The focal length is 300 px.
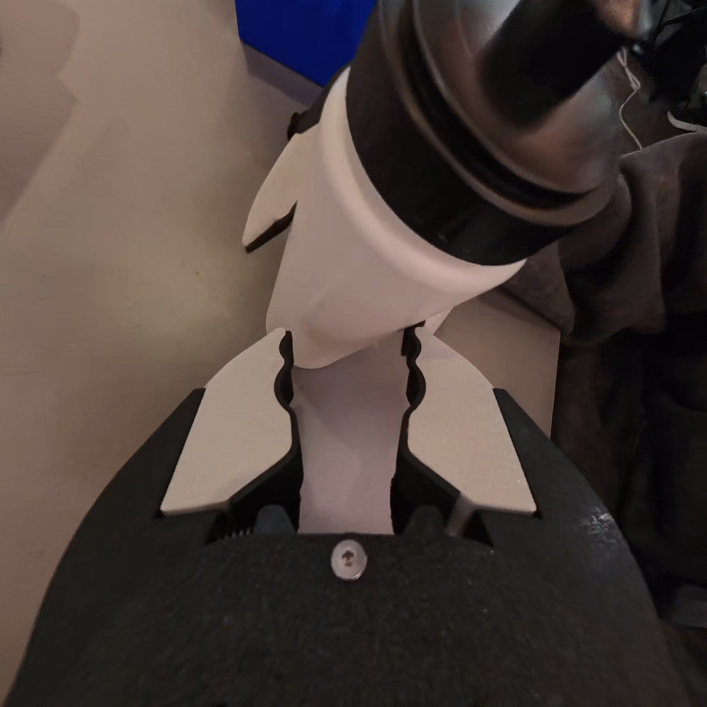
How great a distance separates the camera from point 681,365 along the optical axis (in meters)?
0.358

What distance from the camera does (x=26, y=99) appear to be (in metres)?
0.209

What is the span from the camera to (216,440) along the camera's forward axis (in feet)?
0.243

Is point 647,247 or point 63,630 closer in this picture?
point 63,630

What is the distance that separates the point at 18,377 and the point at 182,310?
0.100m

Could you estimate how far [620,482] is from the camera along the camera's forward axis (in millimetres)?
375

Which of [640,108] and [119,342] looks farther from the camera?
[640,108]

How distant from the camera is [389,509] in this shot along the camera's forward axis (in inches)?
9.80

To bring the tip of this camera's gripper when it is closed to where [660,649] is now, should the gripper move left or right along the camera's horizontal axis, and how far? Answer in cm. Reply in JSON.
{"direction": "right", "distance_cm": 4.6}

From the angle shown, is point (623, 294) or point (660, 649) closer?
point (660, 649)

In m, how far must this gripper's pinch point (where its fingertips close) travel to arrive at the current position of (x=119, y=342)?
0.172

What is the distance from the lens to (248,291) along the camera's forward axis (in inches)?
9.45

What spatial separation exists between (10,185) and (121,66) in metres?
0.129

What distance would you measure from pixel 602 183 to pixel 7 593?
0.317 m

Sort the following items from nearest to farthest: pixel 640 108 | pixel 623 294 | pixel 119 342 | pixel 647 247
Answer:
pixel 119 342, pixel 647 247, pixel 623 294, pixel 640 108

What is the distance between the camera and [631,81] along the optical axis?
1919 mm

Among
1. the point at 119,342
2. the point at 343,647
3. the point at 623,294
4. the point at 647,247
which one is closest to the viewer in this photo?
the point at 343,647

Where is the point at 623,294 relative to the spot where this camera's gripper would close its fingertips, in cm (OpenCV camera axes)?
(28.9, -5.4, 17.3)

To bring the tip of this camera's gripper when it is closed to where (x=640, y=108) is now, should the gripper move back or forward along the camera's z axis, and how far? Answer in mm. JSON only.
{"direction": "forward", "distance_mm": 1772}

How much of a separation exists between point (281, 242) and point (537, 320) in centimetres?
29.3

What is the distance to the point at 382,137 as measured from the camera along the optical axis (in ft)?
0.182

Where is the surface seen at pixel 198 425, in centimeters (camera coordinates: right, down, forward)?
(-4.1, 1.9, 7.8)

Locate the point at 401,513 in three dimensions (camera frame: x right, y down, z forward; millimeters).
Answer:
(41, 135, 250)

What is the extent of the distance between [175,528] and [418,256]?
7.5 cm

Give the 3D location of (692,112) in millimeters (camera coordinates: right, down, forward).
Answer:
(2309, -1640, 2018)

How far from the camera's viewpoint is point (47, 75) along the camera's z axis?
0.710 ft

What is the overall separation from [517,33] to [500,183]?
0.078 ft
